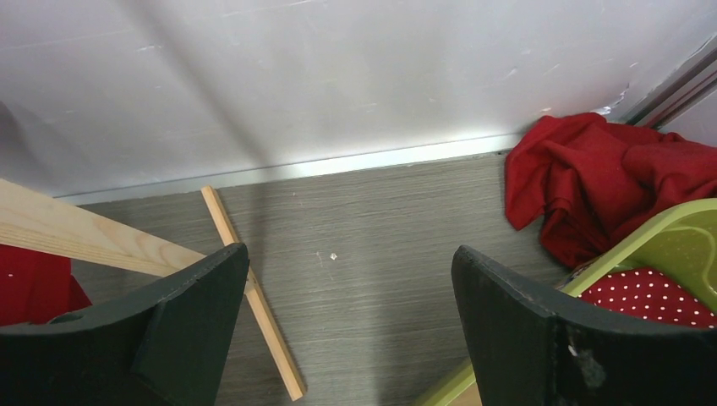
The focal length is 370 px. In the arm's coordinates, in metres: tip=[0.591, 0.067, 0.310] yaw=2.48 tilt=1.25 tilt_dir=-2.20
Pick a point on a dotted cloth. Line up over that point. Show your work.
Dotted cloth: pixel (636, 292)
Going straight down, the gripper lands at: (373, 315)
Offset right in the picture ≈ 0.256 m
Offset up in the picture ≈ 0.013 m
Picture right, in the arm's axes = (cos(yaw), sin(yaw)) = (cos(2.48), sin(2.48)) = (-0.789, 0.614)
Picture up, in the arm's axes = (-sin(yaw), cos(yaw)) = (-0.614, -0.789)
Move = offset right × picture right + offset up × picture up = 0.256 × (-0.789, 0.614) + 0.013 × (-0.614, -0.789) = (-0.210, 0.147) m
New position = tip + move = (0.591, 0.067) + (-0.210, 0.147) = (0.381, 0.214) m
Length of the move = √((-0.210)² + 0.147²) = 0.256 m
Already lined up (within 0.02 m)? 0.256 ≥ 0.02, so no
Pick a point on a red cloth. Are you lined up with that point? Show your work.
Red cloth: pixel (599, 173)
Going straight down, the gripper lands at: (373, 315)
Offset right in the picture ≈ 0.239 m
Offset up in the picture ≈ 0.132 m
Picture right, in the arm's axes = (cos(yaw), sin(yaw)) = (cos(2.48), sin(2.48)) = (-0.789, 0.614)
Picture up, in the arm's axes = (-sin(yaw), cos(yaw)) = (-0.614, -0.789)
Move = offset right × picture right + offset up × picture up = 0.239 × (-0.789, 0.614) + 0.132 × (-0.614, -0.789) = (-0.270, 0.043) m
New position = tip + move = (0.591, 0.067) + (-0.270, 0.043) = (0.321, 0.110) m
Length of the move = √((-0.270)² + 0.043²) = 0.273 m
Lined up (within 0.02 m)? 0.273 ≥ 0.02, so no
